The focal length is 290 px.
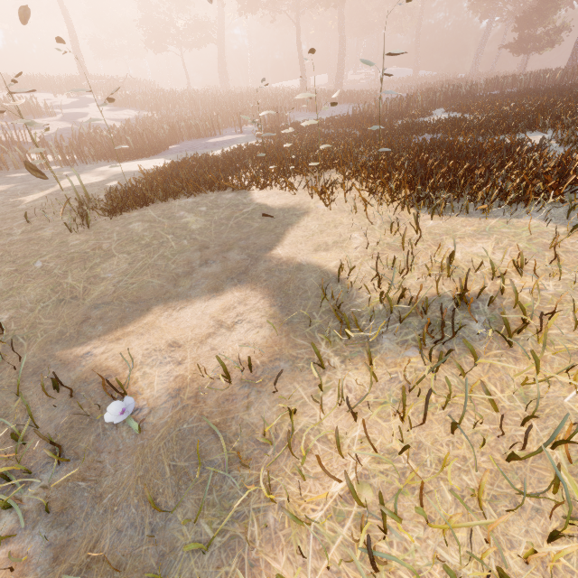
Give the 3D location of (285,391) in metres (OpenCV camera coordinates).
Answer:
(-0.03, 0.95, 2.67)

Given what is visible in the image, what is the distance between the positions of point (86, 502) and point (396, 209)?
5.08 meters

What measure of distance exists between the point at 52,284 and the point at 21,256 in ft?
4.69

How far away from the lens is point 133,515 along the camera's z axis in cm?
211

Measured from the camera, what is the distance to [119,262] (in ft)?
15.5

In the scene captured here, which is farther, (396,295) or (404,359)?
(396,295)

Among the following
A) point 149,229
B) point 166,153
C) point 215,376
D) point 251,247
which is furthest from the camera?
point 166,153

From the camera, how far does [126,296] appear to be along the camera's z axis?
4.06m

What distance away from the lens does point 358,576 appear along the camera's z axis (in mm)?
1565

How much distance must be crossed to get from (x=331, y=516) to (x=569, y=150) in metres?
6.92

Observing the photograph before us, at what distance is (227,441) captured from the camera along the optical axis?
240cm

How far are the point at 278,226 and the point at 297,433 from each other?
3.65 metres

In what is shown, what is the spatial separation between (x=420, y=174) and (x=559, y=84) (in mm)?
23103

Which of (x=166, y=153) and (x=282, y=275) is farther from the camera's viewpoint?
(x=166, y=153)

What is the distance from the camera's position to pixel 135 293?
4117 mm

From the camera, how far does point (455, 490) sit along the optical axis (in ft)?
5.86

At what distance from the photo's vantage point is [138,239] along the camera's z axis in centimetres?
529

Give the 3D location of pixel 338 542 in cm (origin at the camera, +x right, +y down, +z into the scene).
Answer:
(29, 150, 171)

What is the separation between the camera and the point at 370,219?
15.8ft

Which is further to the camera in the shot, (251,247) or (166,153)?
(166,153)

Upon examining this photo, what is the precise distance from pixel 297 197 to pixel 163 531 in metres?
5.52

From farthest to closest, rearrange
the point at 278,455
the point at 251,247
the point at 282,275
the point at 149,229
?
the point at 149,229
the point at 251,247
the point at 282,275
the point at 278,455

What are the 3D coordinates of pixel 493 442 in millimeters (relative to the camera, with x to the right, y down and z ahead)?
(1391, 1041, 1965)
